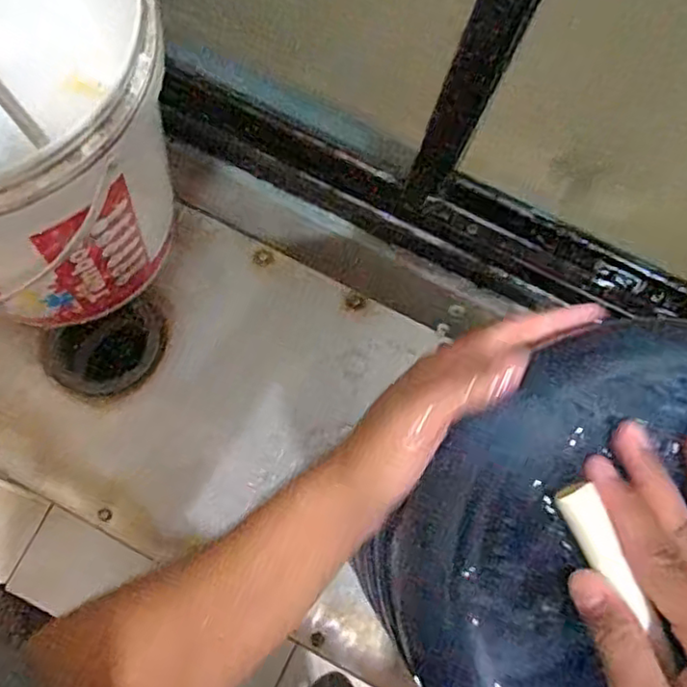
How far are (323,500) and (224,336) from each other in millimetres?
410

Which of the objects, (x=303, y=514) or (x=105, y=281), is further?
(x=105, y=281)

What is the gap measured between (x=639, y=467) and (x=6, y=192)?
43.0 centimetres

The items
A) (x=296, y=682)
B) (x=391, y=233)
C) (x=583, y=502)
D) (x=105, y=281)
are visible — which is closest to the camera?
(x=583, y=502)

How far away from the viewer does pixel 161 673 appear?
1.126ft

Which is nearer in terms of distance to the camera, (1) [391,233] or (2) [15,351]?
(2) [15,351]

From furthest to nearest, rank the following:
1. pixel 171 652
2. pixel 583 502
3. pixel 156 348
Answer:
pixel 156 348 → pixel 171 652 → pixel 583 502

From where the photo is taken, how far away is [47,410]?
26.94 inches

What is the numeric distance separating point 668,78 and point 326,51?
55.9cm

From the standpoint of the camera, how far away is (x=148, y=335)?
0.722 meters

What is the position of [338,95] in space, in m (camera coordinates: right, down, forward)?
(-0.008, -0.268, 0.728)

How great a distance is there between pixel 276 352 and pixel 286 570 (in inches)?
15.08

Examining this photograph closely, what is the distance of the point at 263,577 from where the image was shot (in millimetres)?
350

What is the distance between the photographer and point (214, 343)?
721mm

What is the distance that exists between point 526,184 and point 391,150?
0.479 m

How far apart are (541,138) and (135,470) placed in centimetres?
83.9

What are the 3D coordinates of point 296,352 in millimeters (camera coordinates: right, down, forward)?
(-54, 11, 723)

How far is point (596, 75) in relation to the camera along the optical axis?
1041mm

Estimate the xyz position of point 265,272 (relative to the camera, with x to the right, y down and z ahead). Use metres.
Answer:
(-0.091, -0.080, 0.745)

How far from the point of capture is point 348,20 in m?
0.687

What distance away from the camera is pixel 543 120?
110.6cm

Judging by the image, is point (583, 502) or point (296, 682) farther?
point (296, 682)

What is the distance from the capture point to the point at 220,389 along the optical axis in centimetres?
71.0
